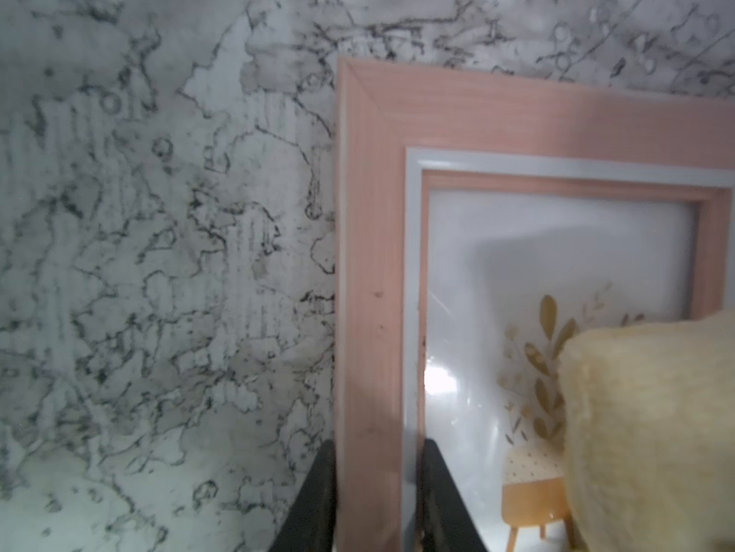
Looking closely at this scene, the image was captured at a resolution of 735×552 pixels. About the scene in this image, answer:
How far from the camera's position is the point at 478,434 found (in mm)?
92

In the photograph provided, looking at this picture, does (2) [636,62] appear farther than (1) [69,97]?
Yes

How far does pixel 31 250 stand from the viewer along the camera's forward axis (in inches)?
3.10

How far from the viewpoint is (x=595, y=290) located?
92 millimetres

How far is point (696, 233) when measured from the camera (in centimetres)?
9.8

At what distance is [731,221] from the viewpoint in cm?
9.3

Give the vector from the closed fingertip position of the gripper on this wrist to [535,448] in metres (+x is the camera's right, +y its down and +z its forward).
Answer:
(0.052, -0.002, 0.000)

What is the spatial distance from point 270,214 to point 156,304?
3.8 cm

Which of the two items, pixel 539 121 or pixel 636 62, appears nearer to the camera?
pixel 539 121

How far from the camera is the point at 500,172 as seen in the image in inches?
3.01

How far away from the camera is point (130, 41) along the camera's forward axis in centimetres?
7.8

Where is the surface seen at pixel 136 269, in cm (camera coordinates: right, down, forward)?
(-6.2, -0.2, 8.2)

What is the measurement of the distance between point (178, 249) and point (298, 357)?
0.140 ft

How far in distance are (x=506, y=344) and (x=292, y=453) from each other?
0.07m

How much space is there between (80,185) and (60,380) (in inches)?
1.92

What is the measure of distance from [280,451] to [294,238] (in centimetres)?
5.8

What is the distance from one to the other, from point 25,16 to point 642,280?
178mm

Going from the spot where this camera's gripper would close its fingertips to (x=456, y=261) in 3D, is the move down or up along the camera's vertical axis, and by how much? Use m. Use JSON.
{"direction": "up", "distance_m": 0.055}

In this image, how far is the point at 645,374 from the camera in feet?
0.23

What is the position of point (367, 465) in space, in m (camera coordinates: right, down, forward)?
(0.000, 0.041, 0.071)

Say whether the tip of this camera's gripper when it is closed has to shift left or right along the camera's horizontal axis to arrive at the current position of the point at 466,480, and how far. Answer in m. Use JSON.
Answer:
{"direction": "right", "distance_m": 0.030}

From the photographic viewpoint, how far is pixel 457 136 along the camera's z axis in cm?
7.4

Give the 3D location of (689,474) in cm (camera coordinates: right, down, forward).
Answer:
(6.5, 3.7, 6.1)

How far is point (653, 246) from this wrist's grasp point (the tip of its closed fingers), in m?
0.11
